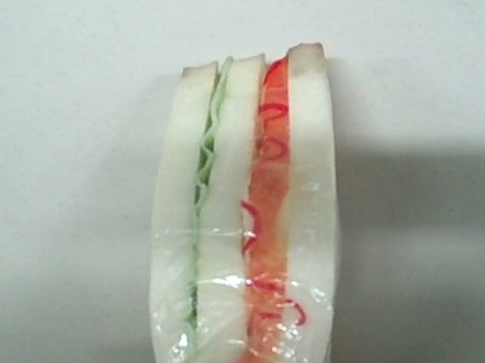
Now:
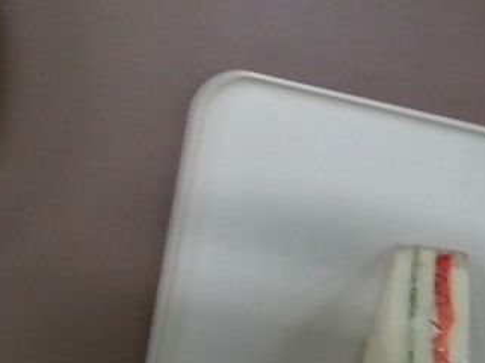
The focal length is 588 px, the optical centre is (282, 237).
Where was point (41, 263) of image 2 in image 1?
out of view
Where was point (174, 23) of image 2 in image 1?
out of view
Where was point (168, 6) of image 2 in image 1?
out of view
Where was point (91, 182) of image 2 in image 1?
out of view
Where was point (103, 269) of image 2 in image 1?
out of view
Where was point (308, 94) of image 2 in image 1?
out of view
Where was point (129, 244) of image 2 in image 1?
out of view
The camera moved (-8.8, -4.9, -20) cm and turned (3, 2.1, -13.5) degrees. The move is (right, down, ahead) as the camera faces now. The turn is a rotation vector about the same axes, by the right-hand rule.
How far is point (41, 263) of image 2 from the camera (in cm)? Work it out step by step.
Same point in image 1: out of view, so can't triangulate
Estimated depth ≈ 42.8 cm
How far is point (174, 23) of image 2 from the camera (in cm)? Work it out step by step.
Same point in image 1: out of view, so can't triangulate
Estimated depth ≈ 37.9 cm
